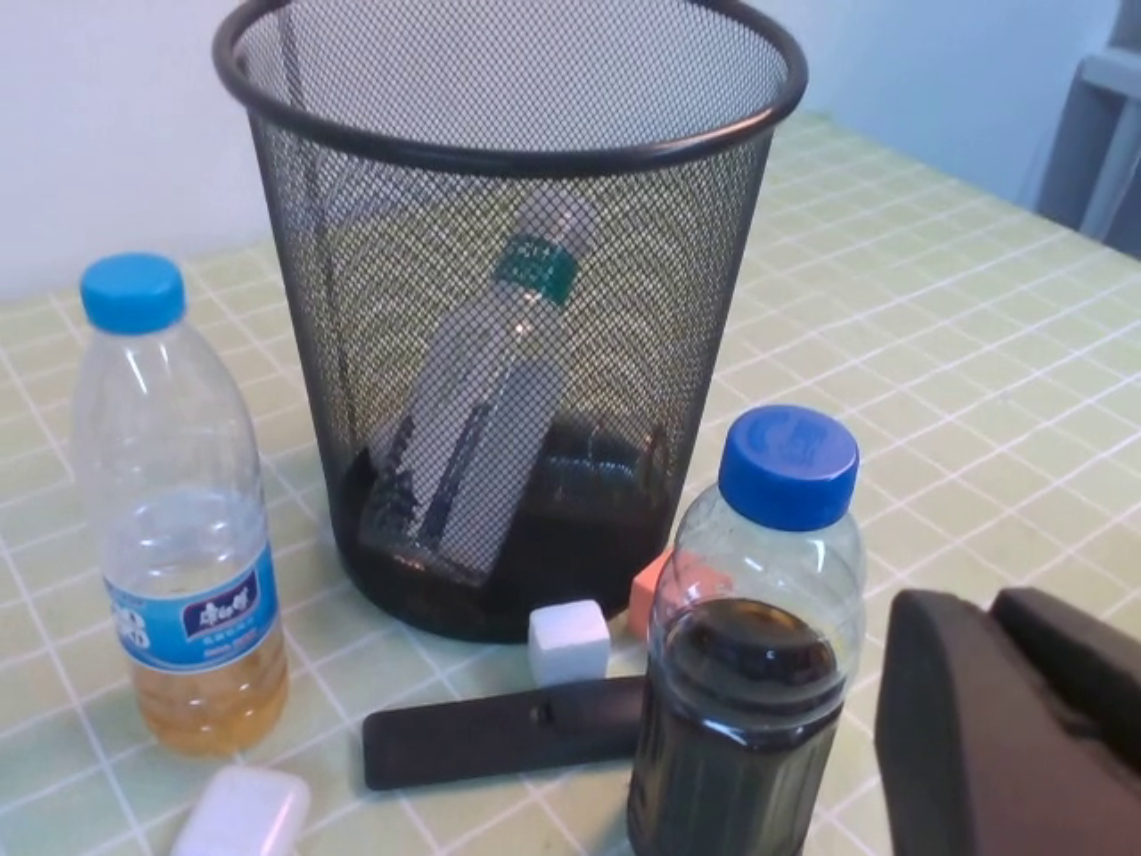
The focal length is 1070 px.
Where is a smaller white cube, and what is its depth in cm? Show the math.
Position in the image: (571, 641)
Endpoints: (529, 648), (608, 636)
Span in the image = sqrt((608 - 529)^2 + (648 - 636)^2) = 80 px
Real span: about 3.7 cm
Depth = focal length * real span / span in the image = 1070 * 3.7 / 80 = 49.5 cm
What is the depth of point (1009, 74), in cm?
123.4
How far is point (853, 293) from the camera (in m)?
0.799
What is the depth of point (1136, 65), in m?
1.291
